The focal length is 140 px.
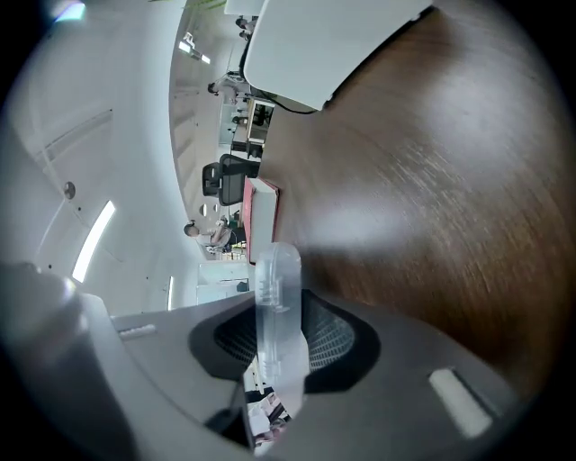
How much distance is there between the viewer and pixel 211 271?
5101mm

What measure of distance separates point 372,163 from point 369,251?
0.061 meters

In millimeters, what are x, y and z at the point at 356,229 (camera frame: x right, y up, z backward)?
(51, -2, -95)

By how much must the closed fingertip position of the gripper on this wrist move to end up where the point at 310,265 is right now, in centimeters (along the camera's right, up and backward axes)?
(3.2, 0.7, -4.9)

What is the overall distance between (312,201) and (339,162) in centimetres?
5.3

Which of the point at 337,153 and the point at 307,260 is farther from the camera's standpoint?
the point at 307,260

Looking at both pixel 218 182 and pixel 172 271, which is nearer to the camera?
pixel 218 182

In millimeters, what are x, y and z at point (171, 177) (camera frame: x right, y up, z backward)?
(-2484, 1028, -2270)

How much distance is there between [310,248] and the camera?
0.504 ft

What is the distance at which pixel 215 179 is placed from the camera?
43.35 inches

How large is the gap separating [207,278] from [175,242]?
2095 mm

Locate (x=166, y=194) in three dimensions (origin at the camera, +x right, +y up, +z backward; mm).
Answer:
(-2846, 734, -2518)

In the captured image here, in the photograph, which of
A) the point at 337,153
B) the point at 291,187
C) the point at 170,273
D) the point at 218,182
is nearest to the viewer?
the point at 337,153

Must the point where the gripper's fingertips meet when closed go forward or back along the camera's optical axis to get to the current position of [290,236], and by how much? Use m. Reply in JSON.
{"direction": "forward", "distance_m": 0.100}

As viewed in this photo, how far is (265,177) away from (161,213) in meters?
4.131

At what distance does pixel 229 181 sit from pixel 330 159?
1.282 meters

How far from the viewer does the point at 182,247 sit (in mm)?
4086

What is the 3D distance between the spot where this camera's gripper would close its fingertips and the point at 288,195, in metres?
0.149

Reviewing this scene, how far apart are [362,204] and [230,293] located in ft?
18.643

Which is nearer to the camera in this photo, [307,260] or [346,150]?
[346,150]

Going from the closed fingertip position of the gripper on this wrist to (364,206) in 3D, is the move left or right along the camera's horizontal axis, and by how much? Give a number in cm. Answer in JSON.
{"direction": "right", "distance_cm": 6.1}

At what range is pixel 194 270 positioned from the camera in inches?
179.67

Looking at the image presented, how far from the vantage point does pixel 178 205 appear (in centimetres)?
284.9

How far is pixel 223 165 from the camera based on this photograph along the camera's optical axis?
3.593 feet

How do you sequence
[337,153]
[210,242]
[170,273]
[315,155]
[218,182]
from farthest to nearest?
[170,273] → [210,242] → [218,182] → [315,155] → [337,153]

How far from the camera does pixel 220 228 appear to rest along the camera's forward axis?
79.10 inches

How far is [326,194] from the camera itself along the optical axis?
128 mm
